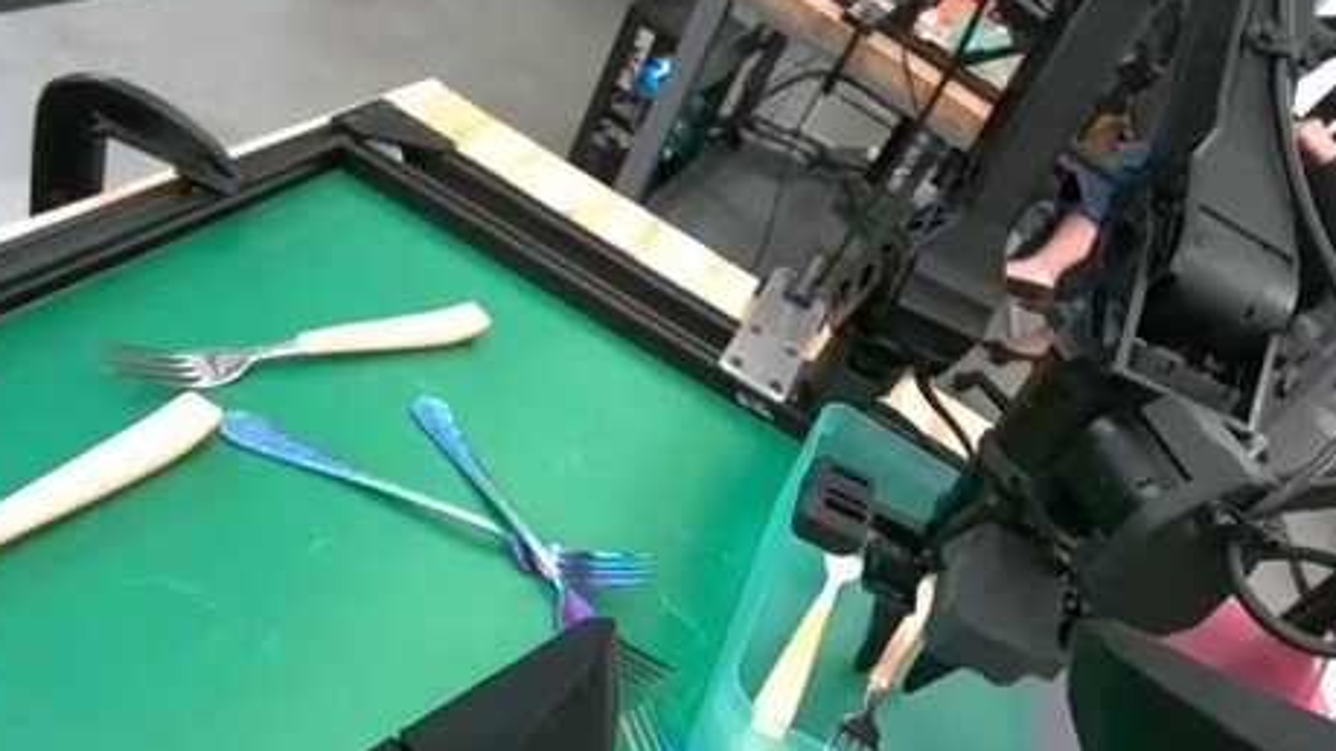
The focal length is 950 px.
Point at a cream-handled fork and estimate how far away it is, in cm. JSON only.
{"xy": [205, 368], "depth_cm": 43.2}
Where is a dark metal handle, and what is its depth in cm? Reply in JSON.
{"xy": [94, 109], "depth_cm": 48.2}
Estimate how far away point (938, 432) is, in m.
0.730
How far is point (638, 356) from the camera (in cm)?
61.6
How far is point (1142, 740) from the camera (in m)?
0.089
